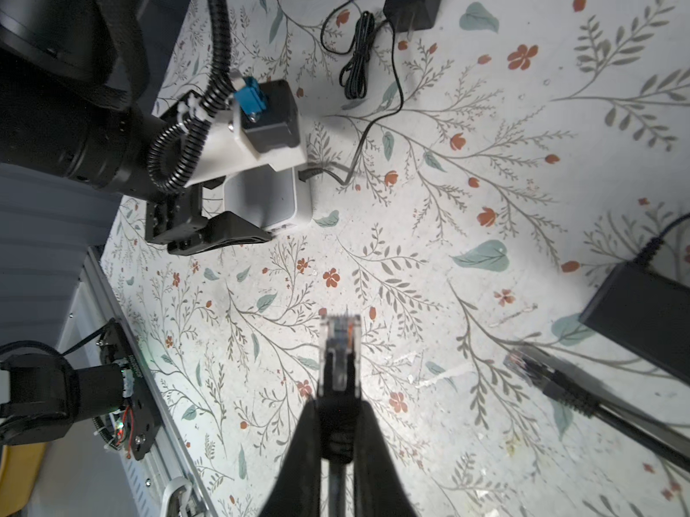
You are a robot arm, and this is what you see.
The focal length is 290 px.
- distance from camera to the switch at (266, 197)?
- 0.276 m, roughly.
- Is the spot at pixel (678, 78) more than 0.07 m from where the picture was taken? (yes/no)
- Yes.
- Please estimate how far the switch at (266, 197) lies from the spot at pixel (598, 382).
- 0.268 m or so.
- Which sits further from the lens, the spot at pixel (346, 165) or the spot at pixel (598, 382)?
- The farther one is the spot at pixel (346, 165).
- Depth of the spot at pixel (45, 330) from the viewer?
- I'd estimate 0.602 m.
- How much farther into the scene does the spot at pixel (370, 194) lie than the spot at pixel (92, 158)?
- It's 0.074 m deeper.
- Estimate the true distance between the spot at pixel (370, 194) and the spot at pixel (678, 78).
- About 0.180 m apart.
